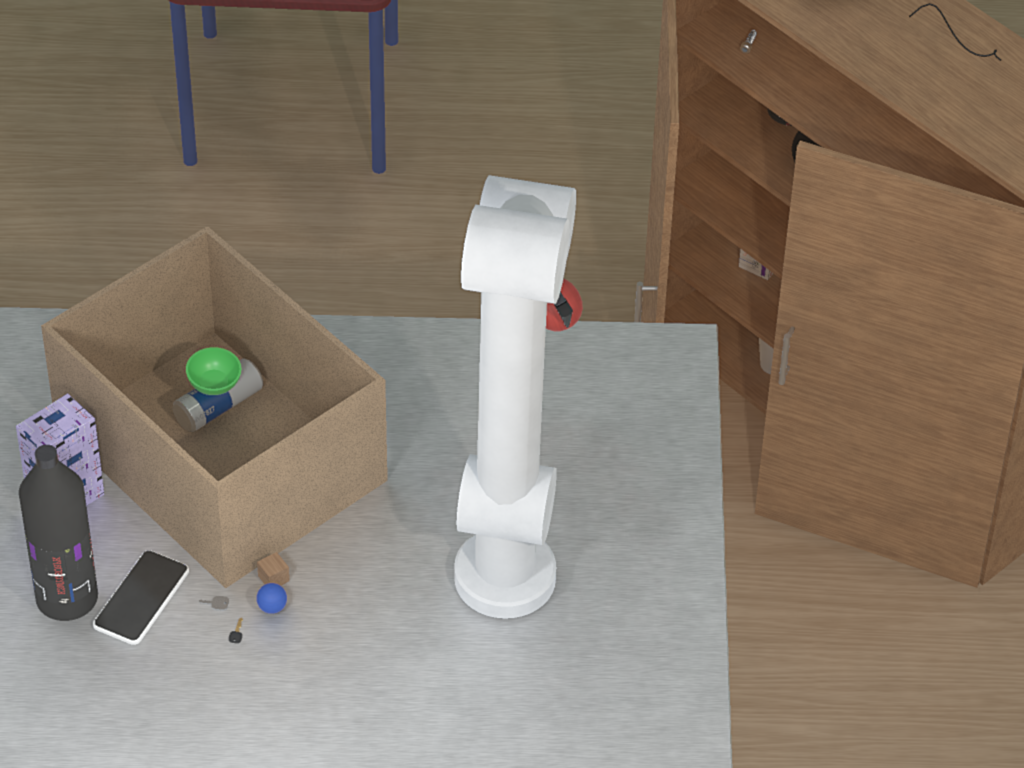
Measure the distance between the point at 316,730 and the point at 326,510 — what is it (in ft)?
1.204

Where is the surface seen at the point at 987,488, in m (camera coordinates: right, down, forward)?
(0.821, 0.181, 5.427)

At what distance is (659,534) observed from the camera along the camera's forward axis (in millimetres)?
4503

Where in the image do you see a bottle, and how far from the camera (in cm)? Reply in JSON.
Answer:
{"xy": [58, 538], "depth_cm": 424.7}

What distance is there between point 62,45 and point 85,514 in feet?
8.094

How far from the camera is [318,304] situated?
6.064 m

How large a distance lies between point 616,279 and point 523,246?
2.202 meters

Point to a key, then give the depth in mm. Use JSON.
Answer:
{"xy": [217, 603], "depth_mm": 4404}

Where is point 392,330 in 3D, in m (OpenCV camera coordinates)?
(-0.181, -0.081, 4.758)

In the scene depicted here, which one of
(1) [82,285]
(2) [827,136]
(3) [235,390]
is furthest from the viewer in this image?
(1) [82,285]

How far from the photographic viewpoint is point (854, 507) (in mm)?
5605

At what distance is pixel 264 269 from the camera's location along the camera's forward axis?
6123 mm

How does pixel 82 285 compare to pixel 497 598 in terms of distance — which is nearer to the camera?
pixel 497 598

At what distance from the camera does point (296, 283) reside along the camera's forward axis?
610.0 cm

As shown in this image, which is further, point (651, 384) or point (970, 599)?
point (970, 599)

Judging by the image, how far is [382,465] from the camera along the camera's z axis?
452.7 centimetres

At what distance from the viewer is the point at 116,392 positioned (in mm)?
4374

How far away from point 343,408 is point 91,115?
2.209 meters

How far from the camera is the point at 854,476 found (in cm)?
554.5
